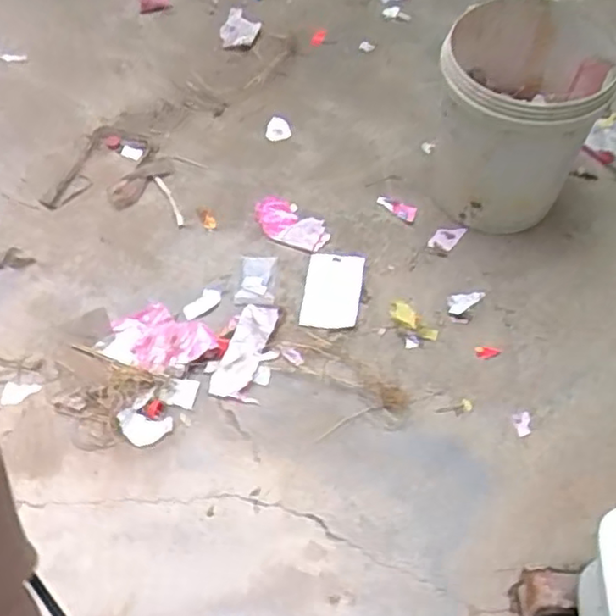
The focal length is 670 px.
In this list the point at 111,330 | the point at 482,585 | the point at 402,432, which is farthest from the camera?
the point at 111,330

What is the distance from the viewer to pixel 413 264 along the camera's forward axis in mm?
1435

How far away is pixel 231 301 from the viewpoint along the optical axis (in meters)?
1.410

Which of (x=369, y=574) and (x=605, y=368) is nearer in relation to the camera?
(x=369, y=574)

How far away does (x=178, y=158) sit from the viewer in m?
1.631

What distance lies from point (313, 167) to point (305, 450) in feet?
2.316

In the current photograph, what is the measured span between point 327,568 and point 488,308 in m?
0.608

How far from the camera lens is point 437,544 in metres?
1.110

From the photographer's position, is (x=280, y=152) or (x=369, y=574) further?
(x=280, y=152)

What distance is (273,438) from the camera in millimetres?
1223

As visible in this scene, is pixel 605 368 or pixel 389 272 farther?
pixel 389 272

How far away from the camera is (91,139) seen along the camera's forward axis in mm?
1680

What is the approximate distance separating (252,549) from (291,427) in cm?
22.5

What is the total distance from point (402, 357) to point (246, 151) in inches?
26.66

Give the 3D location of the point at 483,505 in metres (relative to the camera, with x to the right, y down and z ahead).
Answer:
(0.298, 0.336, 1.148)

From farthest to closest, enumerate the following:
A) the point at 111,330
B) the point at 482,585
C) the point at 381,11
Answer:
the point at 381,11
the point at 111,330
the point at 482,585

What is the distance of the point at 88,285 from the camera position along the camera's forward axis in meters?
1.427

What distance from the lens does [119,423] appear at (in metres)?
1.220

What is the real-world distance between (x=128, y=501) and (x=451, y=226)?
2.909 ft

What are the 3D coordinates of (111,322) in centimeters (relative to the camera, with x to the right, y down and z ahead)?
(-40.6, 3.0, 138.3)

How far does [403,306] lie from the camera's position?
1.380 metres

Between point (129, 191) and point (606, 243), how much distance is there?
1072 mm

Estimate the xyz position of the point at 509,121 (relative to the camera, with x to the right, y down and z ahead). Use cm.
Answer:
(35.6, -32.9, 120.2)
